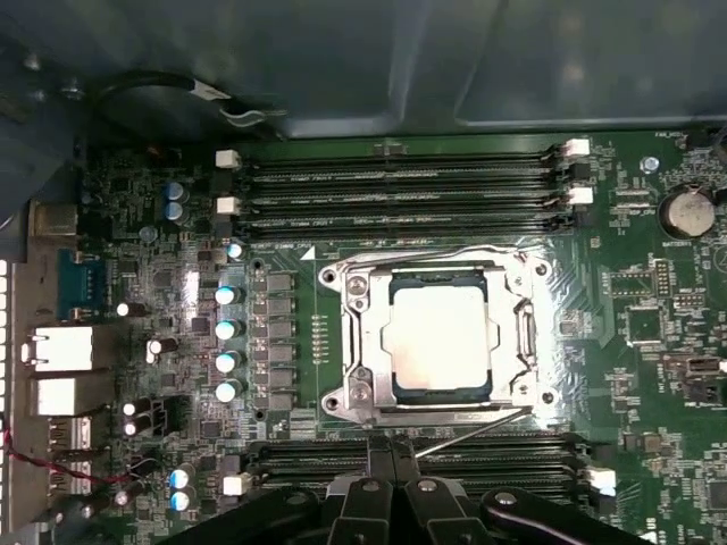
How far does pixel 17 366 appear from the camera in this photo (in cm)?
16.6

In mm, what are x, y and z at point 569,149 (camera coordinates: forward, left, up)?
(186, -86, 54)

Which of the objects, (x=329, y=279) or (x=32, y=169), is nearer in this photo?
(x=32, y=169)

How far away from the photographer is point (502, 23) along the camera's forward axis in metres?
0.128

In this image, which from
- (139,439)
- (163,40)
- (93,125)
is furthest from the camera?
(139,439)

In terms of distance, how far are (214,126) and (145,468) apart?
14.7cm

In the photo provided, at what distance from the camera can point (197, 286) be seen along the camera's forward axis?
0.659 feet

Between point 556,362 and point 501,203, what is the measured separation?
0.243ft

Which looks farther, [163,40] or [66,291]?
[66,291]

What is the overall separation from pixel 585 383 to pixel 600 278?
0.154 feet

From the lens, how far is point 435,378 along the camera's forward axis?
189mm

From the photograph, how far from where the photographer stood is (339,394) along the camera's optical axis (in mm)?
195

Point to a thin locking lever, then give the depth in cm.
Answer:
(470, 432), 19.3 cm

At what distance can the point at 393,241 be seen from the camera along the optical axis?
20.1 cm

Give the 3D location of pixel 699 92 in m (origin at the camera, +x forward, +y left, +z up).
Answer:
(0.174, -0.131, 0.073)

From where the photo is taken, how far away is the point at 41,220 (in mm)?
177

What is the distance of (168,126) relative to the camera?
0.184 meters

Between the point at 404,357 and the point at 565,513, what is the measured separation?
0.099m
